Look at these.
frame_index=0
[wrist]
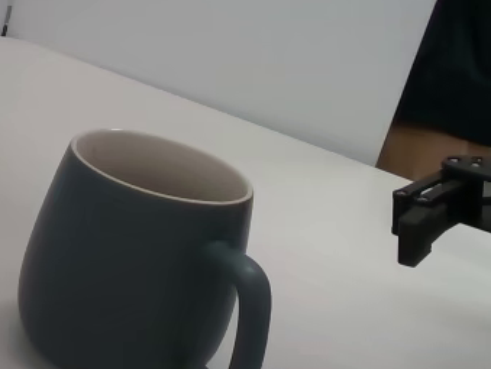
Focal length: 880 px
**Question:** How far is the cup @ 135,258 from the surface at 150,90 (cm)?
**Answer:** Best guess: 54.0 cm.

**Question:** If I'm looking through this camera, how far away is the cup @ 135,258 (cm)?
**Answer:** Its depth is about 34.3 cm.

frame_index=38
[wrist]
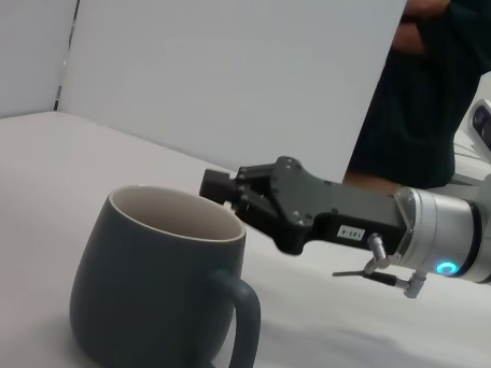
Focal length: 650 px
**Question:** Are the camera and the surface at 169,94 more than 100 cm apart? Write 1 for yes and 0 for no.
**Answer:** 0

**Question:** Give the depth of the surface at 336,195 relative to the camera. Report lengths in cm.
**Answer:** The surface at 336,195 sits about 44.6 cm away.

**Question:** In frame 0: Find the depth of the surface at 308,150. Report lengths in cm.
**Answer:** It's 82.9 cm away.

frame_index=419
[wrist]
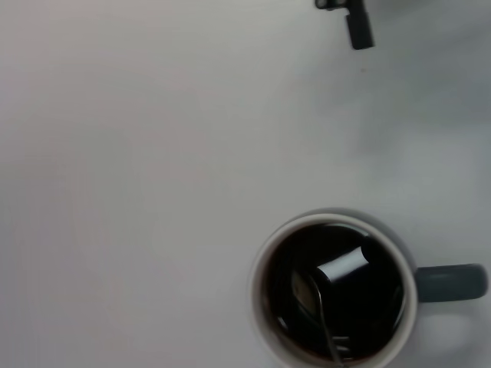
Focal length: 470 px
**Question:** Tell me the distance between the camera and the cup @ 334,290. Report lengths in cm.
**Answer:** 26.1 cm from the camera.

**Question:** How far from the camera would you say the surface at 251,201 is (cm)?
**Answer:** It's roughly 32.8 cm from the lens.

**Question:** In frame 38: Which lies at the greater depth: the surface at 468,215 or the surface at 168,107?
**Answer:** The surface at 168,107 sits farther back.

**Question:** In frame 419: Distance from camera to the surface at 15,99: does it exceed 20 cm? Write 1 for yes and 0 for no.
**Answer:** 1

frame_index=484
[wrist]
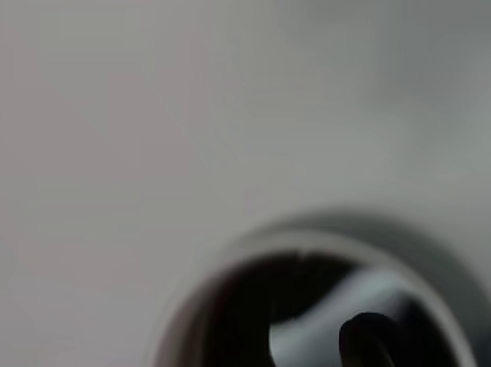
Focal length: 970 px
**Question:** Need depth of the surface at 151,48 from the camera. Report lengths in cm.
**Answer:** Depth: 32.9 cm.

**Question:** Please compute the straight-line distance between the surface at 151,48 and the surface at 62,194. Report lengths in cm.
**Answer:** I'd say 5.9 cm.

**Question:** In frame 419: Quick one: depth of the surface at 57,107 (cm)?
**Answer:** Roughly 38.2 cm.

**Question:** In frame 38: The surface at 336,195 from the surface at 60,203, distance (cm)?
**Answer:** About 25.9 cm apart.

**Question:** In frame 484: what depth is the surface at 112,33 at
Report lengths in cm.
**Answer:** Somewhere near 33.2 cm.

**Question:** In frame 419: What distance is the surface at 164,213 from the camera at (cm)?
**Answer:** About 34.5 cm.

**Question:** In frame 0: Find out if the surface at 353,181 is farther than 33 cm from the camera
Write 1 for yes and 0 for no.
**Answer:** 1

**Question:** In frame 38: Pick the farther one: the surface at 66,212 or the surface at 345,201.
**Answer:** The more distant is the surface at 66,212.

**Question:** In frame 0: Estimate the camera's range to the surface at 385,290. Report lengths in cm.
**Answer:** The depth is 55.8 cm.

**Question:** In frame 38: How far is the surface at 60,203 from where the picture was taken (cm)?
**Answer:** 57.6 cm.

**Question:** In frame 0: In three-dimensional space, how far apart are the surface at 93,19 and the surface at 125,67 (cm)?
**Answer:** My estimate is 5.8 cm.

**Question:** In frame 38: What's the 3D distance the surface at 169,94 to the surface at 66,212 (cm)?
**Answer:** The distance is about 33.6 cm.

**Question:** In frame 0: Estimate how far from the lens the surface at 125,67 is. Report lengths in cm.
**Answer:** The depth is 88.1 cm.

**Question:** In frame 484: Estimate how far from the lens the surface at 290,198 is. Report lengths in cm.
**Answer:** 31.5 cm or so.

